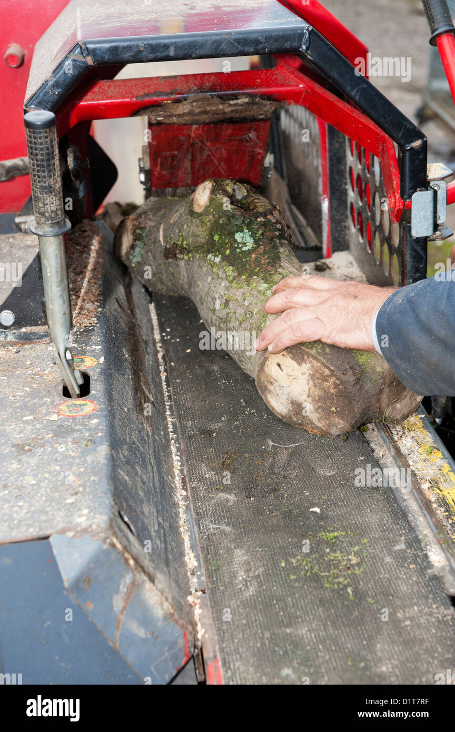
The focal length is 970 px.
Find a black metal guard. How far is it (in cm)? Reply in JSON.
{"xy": [263, 45], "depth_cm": 126.7}
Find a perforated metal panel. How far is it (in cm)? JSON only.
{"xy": [371, 219], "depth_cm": 171.7}
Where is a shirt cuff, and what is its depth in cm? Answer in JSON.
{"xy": [375, 335], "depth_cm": 129.5}
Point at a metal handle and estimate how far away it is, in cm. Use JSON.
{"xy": [50, 237], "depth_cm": 126.3}
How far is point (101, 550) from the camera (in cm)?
113.2
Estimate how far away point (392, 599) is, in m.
1.218
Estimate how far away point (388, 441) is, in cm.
143.8
